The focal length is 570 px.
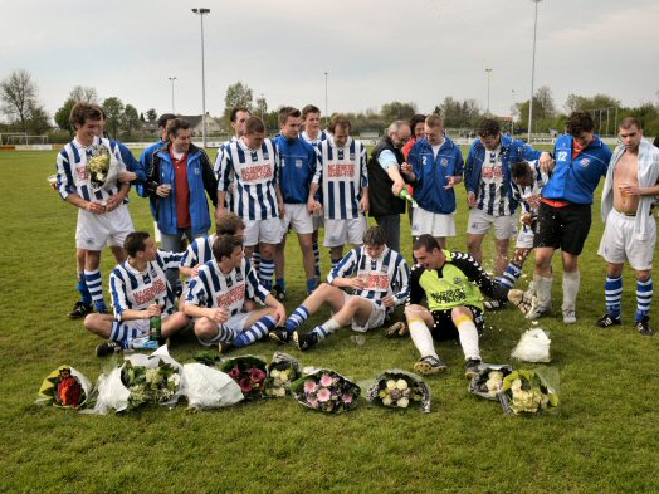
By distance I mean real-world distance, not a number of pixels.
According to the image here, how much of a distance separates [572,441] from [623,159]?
331 centimetres

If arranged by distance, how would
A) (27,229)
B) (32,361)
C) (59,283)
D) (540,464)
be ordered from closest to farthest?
(540,464)
(32,361)
(59,283)
(27,229)

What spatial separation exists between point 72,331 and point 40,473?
9.23ft

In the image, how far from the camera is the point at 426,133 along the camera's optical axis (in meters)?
6.82

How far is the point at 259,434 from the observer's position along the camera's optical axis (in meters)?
3.91

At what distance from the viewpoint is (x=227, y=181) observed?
6628 millimetres

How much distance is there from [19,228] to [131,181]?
770cm

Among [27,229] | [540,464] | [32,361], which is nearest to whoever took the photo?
[540,464]

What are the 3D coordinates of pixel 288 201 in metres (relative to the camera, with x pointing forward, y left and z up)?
(7.00, 0.50, 0.55)

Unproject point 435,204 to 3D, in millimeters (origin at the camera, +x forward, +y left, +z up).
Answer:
(6889, -1284, 516)

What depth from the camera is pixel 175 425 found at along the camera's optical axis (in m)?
4.05

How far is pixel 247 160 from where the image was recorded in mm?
6555

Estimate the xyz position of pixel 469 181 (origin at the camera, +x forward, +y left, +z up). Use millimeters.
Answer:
(6932, -1707, 796)

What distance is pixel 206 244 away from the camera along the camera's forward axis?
598cm

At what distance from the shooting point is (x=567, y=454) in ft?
11.7

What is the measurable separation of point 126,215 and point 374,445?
414 centimetres

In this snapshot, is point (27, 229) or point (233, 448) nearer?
point (233, 448)

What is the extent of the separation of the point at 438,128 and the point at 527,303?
2290 mm

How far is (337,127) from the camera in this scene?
662 cm

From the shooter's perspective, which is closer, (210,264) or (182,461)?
(182,461)

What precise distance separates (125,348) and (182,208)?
179 cm

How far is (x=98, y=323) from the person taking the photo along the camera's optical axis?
5.50 m

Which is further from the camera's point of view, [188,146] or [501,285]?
[188,146]
